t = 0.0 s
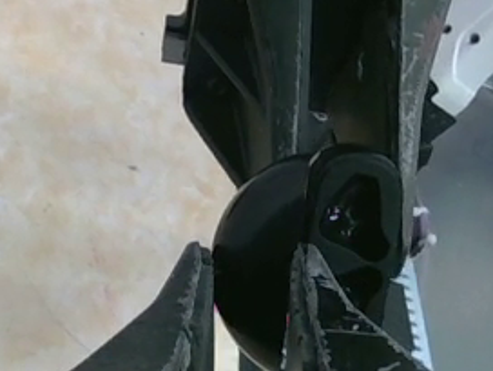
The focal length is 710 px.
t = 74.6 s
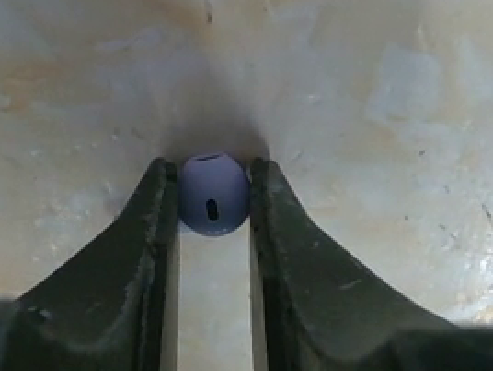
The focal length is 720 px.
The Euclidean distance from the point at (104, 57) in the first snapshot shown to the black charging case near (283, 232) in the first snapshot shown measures 47cm.
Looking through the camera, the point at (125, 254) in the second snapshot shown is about 10cm away.
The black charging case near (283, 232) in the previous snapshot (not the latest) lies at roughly 14cm from the camera.
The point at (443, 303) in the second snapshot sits 18cm from the camera.
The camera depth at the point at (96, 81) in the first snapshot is 56cm.
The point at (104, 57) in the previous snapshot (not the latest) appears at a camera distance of 58cm.
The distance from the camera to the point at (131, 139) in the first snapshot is 54cm.
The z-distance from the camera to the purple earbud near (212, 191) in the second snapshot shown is 14cm.
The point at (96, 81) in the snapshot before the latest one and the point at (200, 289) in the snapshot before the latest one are 47cm apart.
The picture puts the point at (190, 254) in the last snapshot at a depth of 17cm.
